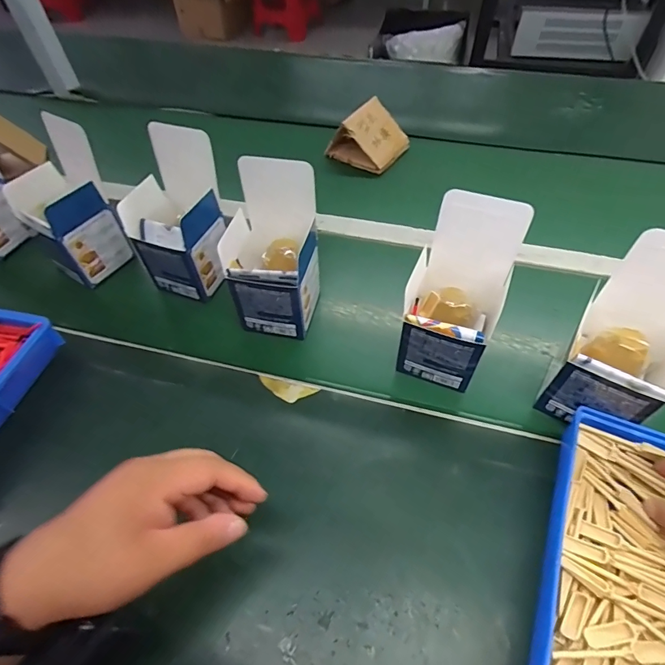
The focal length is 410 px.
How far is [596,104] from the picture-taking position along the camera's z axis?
0.800 meters

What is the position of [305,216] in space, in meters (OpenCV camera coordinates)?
(-0.030, -0.125, 0.449)

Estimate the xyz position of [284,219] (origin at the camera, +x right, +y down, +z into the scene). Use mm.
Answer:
(-53, -124, 452)

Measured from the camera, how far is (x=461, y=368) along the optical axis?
0.427 m

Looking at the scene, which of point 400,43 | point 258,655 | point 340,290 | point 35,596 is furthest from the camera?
point 400,43

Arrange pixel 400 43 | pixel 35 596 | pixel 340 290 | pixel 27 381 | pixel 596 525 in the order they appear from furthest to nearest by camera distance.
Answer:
pixel 400 43 > pixel 340 290 > pixel 27 381 > pixel 596 525 > pixel 35 596

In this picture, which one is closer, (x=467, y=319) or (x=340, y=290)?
(x=467, y=319)

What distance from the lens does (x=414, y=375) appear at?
0.470 meters

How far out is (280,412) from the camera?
0.449 m

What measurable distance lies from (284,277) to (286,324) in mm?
67

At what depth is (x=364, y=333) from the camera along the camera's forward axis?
510mm

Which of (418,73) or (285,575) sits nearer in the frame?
(285,575)

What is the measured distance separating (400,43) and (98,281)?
242.9 cm

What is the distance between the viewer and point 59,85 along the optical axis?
92.1cm

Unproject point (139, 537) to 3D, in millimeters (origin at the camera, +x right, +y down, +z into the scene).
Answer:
(-115, 122, 247)

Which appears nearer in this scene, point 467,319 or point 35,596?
point 35,596

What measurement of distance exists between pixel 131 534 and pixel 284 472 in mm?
189

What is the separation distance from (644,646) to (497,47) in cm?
245.5

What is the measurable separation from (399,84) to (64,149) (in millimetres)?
773

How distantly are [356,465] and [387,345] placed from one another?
5.77 inches

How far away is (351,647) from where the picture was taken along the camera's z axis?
32.3 centimetres

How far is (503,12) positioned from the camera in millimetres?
1977

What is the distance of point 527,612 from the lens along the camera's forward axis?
335mm
